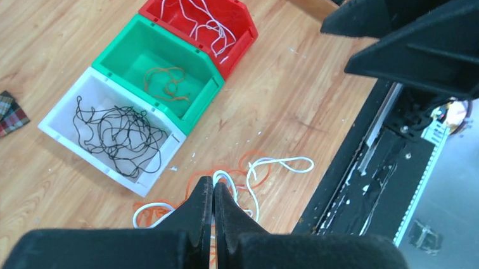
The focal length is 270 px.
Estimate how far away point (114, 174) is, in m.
0.386
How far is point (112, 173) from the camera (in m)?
0.385
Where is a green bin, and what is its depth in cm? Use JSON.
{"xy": [132, 54], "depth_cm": 49.0}
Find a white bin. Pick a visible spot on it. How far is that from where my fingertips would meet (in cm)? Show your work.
Where the fingertips would meet: at (213, 185), depth ~ 14.9 cm
White bin: at (62, 117), depth ~ 41.2 cm
Forward = object depth - fingertip depth = 41.2 - 14.9 = 26.3 cm
Right of the fingertips ~ -23.1 cm
Down from the fingertips ~ -7.0 cm
Total distance = sqrt(forward**2 + right**2 + down**2) = sqrt(26.3**2 + (-23.1)**2 + (-7.0)**2) = 35.7 cm
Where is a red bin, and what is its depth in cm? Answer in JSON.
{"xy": [239, 28], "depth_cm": 51.0}
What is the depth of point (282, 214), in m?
0.466
